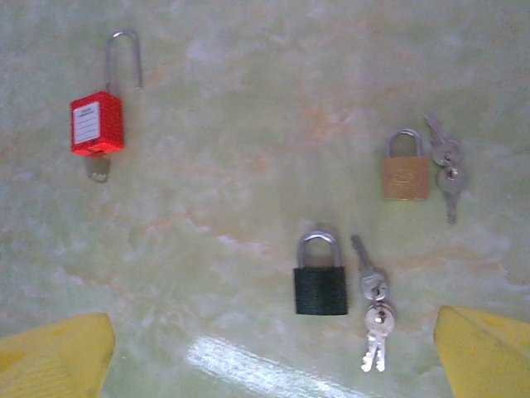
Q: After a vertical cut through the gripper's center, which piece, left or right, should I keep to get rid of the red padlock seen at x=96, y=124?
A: Right.
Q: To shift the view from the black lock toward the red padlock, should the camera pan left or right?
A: Left.
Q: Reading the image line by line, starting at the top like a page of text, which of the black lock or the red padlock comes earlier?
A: The red padlock.
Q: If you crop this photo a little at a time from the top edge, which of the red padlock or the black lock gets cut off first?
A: The red padlock.
